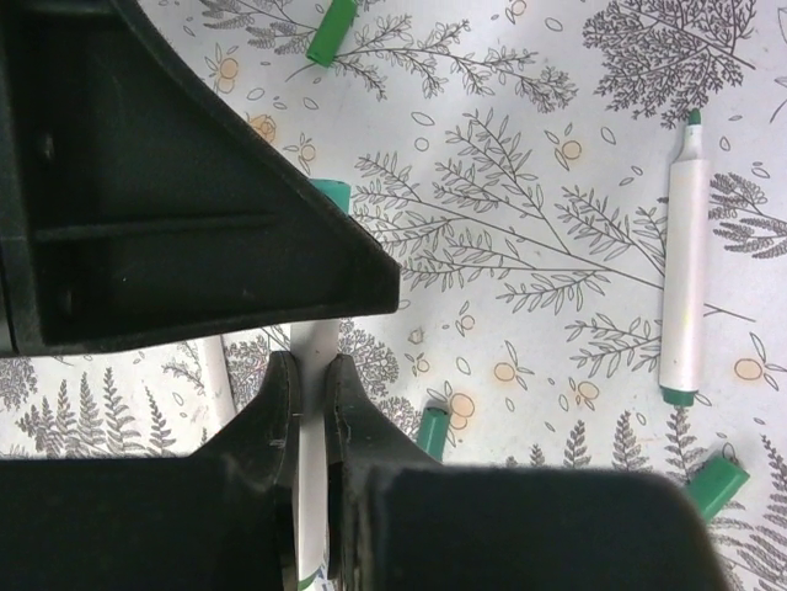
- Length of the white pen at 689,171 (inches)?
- 4.4 in.
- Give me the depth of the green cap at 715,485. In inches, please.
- 7.9 in.
